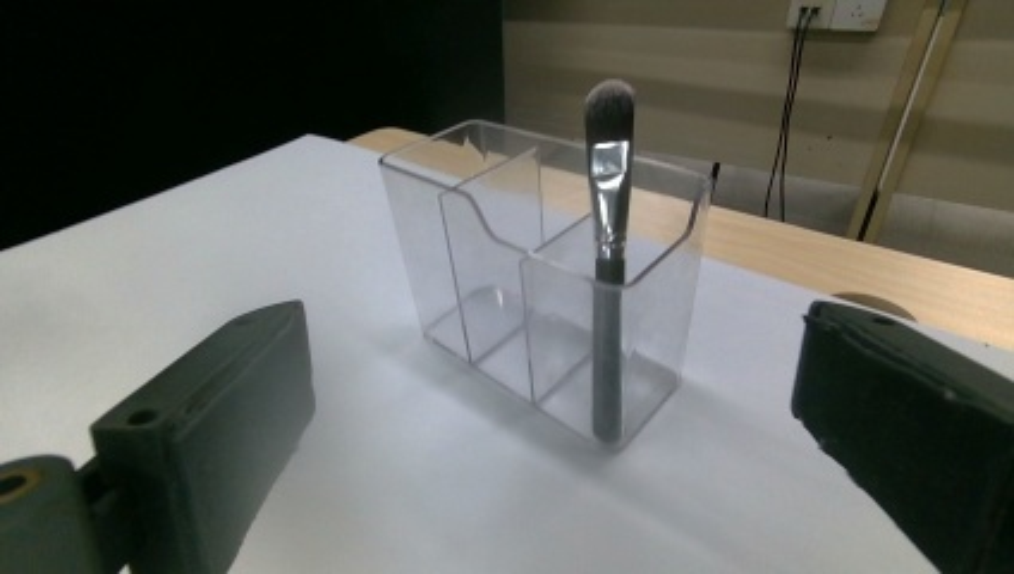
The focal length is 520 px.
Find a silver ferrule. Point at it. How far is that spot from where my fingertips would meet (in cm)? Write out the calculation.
Where the fingertips would meet: pixel (547, 315), depth ≈ 11.2 cm
Silver ferrule: pixel (611, 151), depth ≈ 20.1 cm
Forward = object depth − fingertip depth = 20.1 − 11.2 = 8.9 cm
Right of the fingertips ≈ 3.2 cm
Down from the fingertips ≈ -5.8 cm
Distance = √(forward² + right² + down²) = √(8.9² + 3.2² + (-5.8)²) = 11.1 cm
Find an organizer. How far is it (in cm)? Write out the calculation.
Position in the image: (486, 182)
Edges: (402, 250), (691, 317)
Size in the image = √((691 − 402)² + (317 − 250)²) = 297 px
True size ≈ 13.2 cm
Depth = focal length × true size / size in the image = 520 × 13.2 / 297 = 23.1 cm
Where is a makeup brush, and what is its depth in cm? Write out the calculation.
Position in the image: (611, 96)
Edges: (608, 80), (608, 441)
Size in the image = 441 − 80 = 361 px
True size ≈ 14.1 cm
Depth = focal length × true size / size in the image = 520 × 14.1 / 361 = 20.3 cm
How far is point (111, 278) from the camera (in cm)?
36.3
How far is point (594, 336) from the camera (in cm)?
17.7
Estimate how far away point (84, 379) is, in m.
0.279
